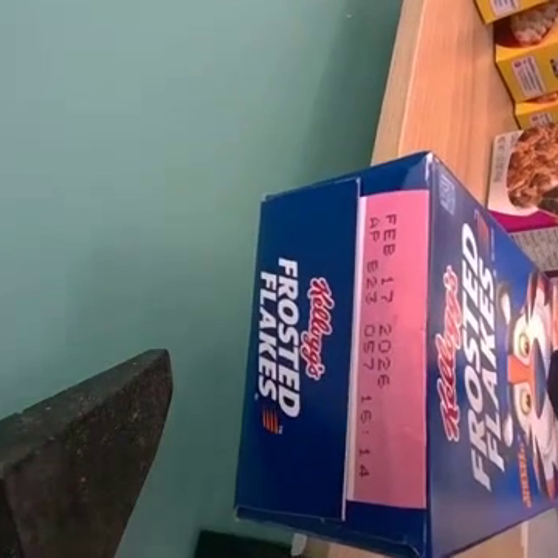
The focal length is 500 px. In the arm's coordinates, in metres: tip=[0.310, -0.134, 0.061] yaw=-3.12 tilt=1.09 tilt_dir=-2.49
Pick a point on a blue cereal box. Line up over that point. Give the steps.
Blue cereal box: at (391, 357)
Going straight down, the gripper lands at: (363, 372)
Error right in the picture: about -0.027 m (measured parallel to the ground, though from here the point appears right of the landing spot)
Error up in the picture: about 0.002 m
Picture right, in the arm's axes = (cos(yaw), sin(yaw)) = (cos(-3.12), sin(-3.12)) = (-1.000, -0.022)
Picture up, in the arm's axes = (-sin(yaw), cos(yaw)) = (0.022, -1.000)
Move = error right * picture right + error up * picture up = -0.027 * (-1.000, -0.022) + 0.002 * (0.022, -1.000) = (0.027, -0.001) m
Target = tip + move = (0.310, -0.134) + (0.027, -0.001) = (0.337, -0.135) m
Length of the move = sqrt(0.027^2 + (-0.001)^2) = 0.027 m
Already lined up (within 0.02 m)? 0.027 >= 0.02, so no
